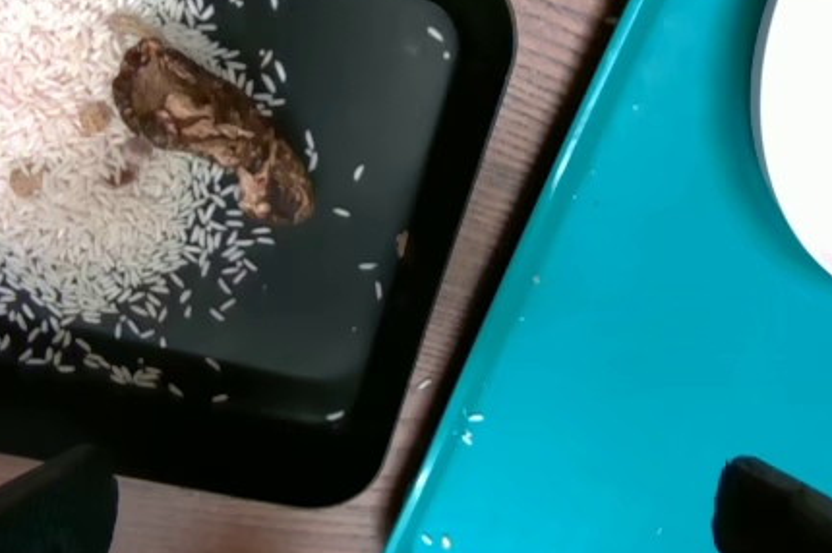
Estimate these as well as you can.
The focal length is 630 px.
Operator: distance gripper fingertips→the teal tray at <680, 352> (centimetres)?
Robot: 19.6
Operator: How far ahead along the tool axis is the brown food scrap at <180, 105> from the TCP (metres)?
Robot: 0.118
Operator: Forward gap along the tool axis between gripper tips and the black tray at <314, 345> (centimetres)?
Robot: 13.2
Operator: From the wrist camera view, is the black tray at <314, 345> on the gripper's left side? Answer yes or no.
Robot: yes
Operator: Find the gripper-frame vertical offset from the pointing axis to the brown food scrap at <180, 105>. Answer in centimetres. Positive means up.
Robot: 3.1
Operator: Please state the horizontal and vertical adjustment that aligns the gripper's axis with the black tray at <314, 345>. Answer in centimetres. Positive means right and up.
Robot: -3.9, -6.4
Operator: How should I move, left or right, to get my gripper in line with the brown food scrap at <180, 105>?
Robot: left
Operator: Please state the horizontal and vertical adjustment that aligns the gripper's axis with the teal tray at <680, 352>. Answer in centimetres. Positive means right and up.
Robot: 10.8, -7.6
